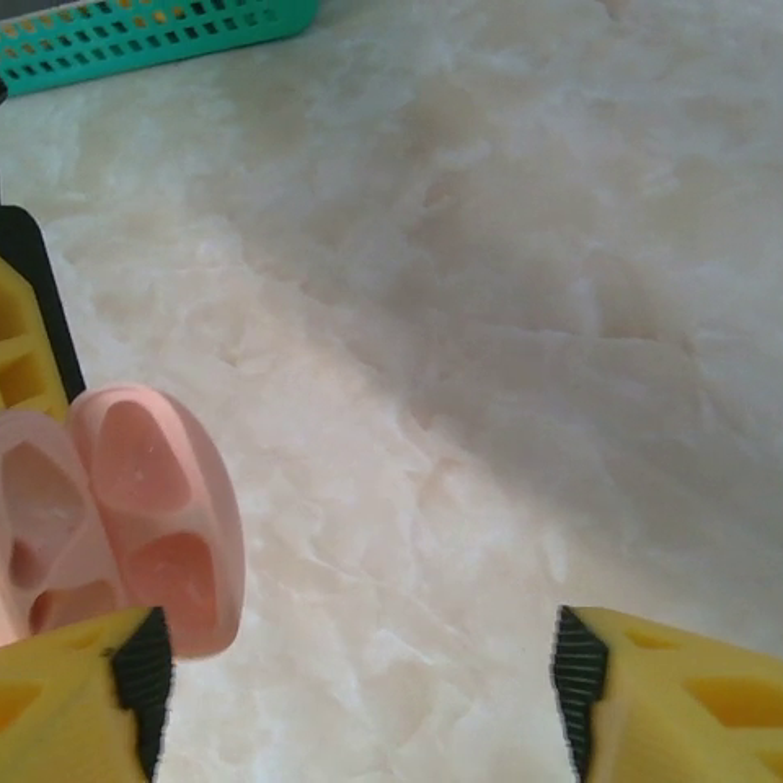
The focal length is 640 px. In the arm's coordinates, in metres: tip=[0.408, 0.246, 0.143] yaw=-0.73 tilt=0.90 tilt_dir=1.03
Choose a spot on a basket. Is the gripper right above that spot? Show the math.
Basket: pixel (75, 41)
Spot straight below the gripper: (453, 668)
Gap right in the image ≈ -0.169 m
Gap up in the image ≈ 0.295 m
Image right, in the arm's axes = (cos(yaw), sin(yaw)) = (cos(-0.73), sin(-0.73)) = (0.745, -0.667)
Image up, in the arm's axes = (-sin(yaw), cos(yaw)) = (0.667, 0.745)
Move = gap right × image right + gap up × image up = -0.169 × (0.745, -0.667) + 0.295 × (0.667, 0.745) = (0.071, 0.332) m
New position = tip + move = (0.408, 0.246) + (0.071, 0.332) = (0.479, 0.578) m
Length of the move = √(0.071² + 0.332²) = 0.340 m
Lined up (within 0.02 m)? 0.340 ≥ 0.02, so no
